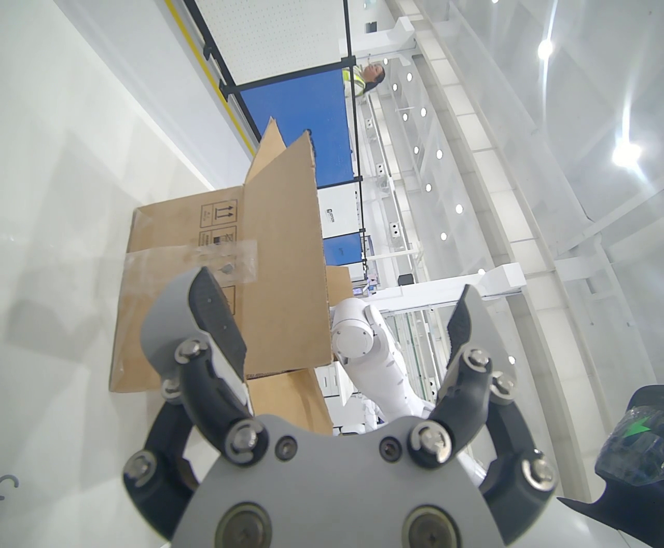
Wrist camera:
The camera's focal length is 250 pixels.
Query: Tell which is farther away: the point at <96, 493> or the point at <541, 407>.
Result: point at <541, 407>
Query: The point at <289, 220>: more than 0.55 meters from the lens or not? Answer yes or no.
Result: No
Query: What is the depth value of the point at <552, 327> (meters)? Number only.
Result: 3.95
